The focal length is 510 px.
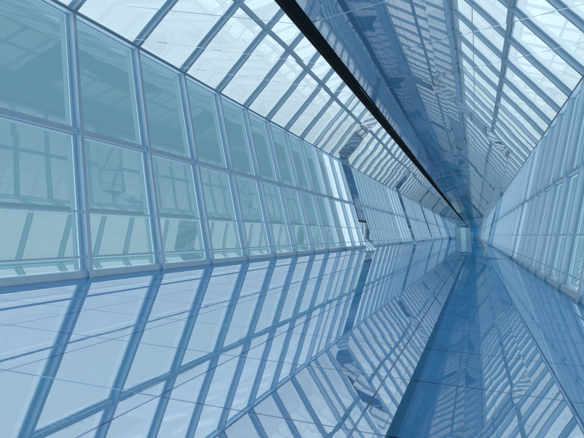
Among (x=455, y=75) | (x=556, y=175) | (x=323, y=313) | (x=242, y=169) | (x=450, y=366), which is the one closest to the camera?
(x=450, y=366)

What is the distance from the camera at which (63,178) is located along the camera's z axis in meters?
45.8

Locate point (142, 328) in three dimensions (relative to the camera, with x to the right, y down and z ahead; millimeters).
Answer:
(-1228, 852, 4657)

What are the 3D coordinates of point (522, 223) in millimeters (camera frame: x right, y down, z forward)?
(9093, 130, 21041)

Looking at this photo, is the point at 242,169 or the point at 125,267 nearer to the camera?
the point at 125,267

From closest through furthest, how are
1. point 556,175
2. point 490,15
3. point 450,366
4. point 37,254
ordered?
point 450,366
point 490,15
point 556,175
point 37,254

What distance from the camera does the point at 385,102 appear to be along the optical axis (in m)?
11.2

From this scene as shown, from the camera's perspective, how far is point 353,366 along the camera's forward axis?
148 inches

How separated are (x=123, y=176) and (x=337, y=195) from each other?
24.5 m

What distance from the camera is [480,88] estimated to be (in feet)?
36.5

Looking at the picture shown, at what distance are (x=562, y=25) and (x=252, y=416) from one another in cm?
810

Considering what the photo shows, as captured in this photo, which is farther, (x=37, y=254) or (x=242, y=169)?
(x=37, y=254)

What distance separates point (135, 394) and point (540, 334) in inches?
151

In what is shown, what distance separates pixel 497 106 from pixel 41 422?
1290 centimetres

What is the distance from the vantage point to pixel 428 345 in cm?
453

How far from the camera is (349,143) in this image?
774 inches

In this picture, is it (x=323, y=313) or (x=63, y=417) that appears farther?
(x=323, y=313)

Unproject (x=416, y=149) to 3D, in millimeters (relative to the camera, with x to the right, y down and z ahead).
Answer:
(4360, -2355, 17824)

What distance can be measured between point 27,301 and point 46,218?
44.3 meters

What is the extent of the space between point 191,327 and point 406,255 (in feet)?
54.6

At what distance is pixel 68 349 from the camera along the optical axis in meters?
3.86

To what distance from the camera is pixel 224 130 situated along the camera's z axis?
563 inches

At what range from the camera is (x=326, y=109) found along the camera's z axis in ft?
43.1
